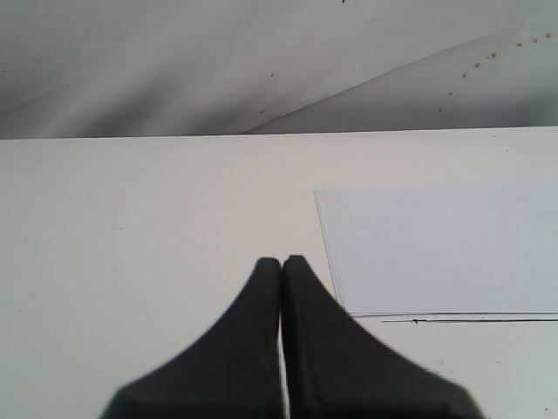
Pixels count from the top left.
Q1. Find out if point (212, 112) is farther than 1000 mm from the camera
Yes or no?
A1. no

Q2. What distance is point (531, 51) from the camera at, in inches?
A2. roughly 29.0 in

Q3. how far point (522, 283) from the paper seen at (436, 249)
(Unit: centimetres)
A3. roughly 8.1 cm

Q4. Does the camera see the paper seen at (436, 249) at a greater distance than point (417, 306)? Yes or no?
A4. yes

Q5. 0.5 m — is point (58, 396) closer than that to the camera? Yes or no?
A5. yes

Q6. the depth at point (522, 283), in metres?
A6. roughly 0.406 m

